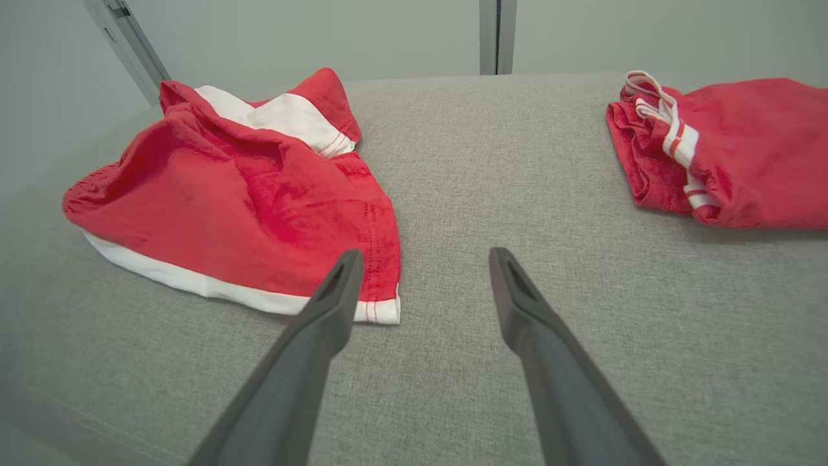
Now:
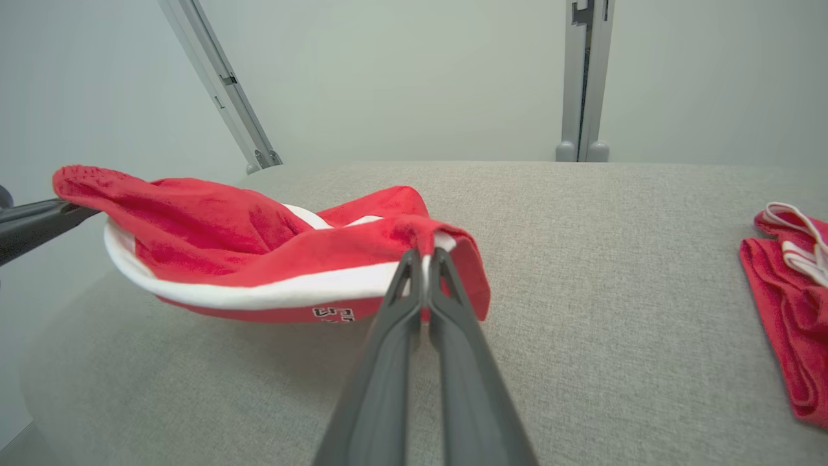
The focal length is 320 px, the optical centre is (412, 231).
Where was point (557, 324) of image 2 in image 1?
[460, 172]
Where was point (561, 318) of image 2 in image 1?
[464, 168]
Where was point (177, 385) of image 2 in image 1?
[90, 274]
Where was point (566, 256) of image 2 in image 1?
[470, 129]
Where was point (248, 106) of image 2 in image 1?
[147, 42]
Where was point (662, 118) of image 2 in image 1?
[564, 52]
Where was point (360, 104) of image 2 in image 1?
[278, 38]
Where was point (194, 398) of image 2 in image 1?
[111, 280]
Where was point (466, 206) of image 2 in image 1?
[384, 104]
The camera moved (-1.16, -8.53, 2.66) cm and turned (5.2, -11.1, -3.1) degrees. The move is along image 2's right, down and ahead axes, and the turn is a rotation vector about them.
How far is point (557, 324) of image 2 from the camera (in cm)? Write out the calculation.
In image 1: (460, 172)
Lens distortion: small
Without the rotation = (460, 172) rotated by (-5.2, 11.1, 3.1) degrees = (528, 204)
Disparity in y = 204 - 324 = -120 px
Pixels from centre = 204 - 231 = -27 px
Depth = (focal length × move down - pixels from centre × move ahead) / disparity = (320 × (-8.53) - (-27) × 2.66) / (-120) = (-2729.6 - (-71.82)) / (-120) = -2657.78 / (-120) = 22.1 cm
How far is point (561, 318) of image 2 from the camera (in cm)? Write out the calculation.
In image 1: (464, 168)
Lens distortion: small
Without the rotation = (464, 168) rotated by (-5.2, 11.1, 3.1) degrees = (532, 200)
Disparity in y = 200 - 318 = -118 px
Pixels from centre = 200 - 231 = -31 px
Depth = (focal length × move down - pixels from centre × move ahead) / disparity = (320 × (-8.53) - (-31) × 2.66) / (-118) = (-2729.6 - (-82.46)) / (-118) = -2647.14 / (-118) = 22.4 cm
